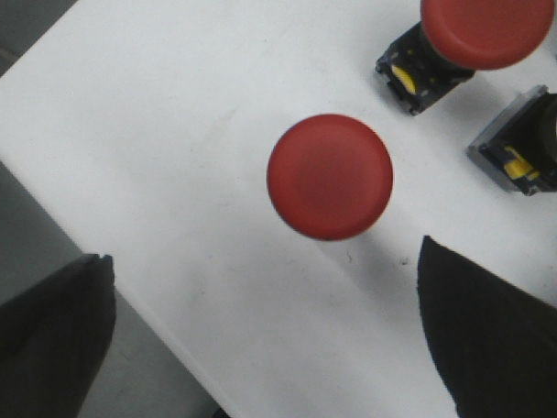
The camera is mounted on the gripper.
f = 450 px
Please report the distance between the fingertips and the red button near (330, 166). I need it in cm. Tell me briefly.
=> 4.8 centimetres from the fingertips.
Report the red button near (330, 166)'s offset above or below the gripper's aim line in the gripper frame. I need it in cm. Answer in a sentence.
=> Move the gripper 2.7 centimetres up.
